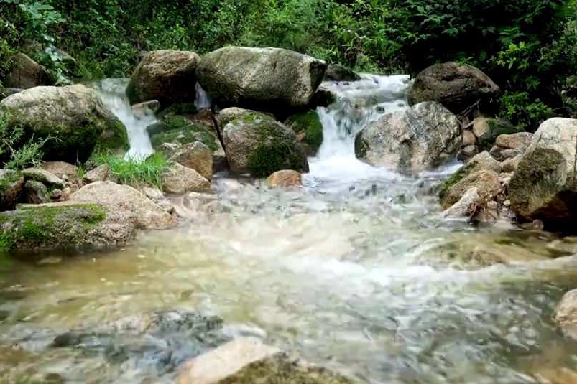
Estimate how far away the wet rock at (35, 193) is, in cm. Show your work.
Edge pixels: (23, 193), (49, 194)
Real span ≈ 26.4 cm
Span in pixels = √((49 − 23)² + (194 − 193)²) = 26 px
Focal length ≈ 610 px
Distance from the camera = focal length × real span / span in pixels = 610 × 26.4 / 26 = 619.4 cm
